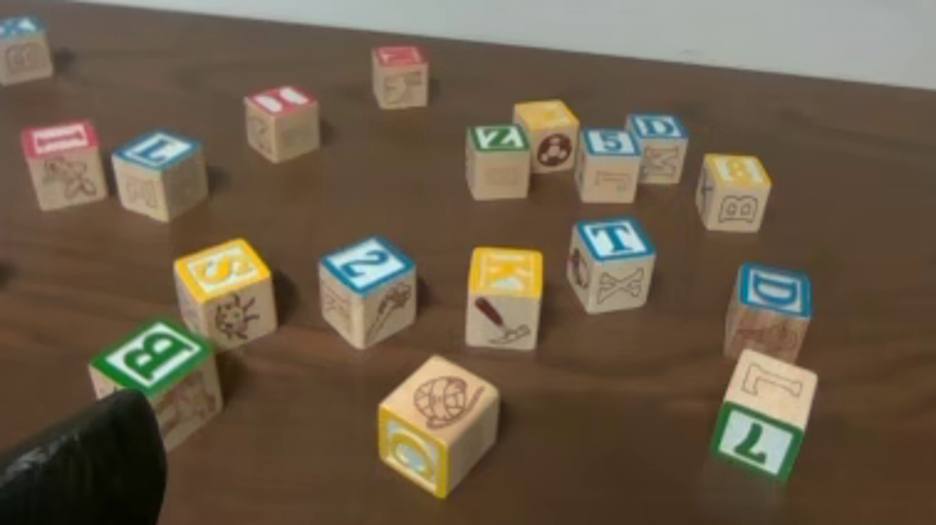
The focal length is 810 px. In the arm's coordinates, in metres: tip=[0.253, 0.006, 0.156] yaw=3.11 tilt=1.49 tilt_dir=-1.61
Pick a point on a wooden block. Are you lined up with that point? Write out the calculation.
Wooden block: pixel (766, 409)
Going straight down, the gripper lands: below the image
Offset right in the image ≈ 0.084 m
Offset up in the image ≈ 0.145 m
Image right, in the arm's axes = (cos(yaw), sin(yaw)) = (cos(3.11), sin(3.11)) = (-1.000, 0.032)
Image up, in the arm's axes = (-sin(yaw), cos(yaw)) = (-0.032, -1.000)
Move = offset right · image right + offset up · image up = 0.084 · (-1.000, 0.032) + 0.145 · (-0.032, -1.000) = (-0.089, -0.142) m
Target = tip + move = (0.253, 0.006) + (-0.089, -0.142) = (0.164, -0.136) m
Length of the move = √((-0.089)² + (-0.142)²) = 0.168 m
Lined up (within 0.02 m)? 0.168 ≥ 0.02, so no
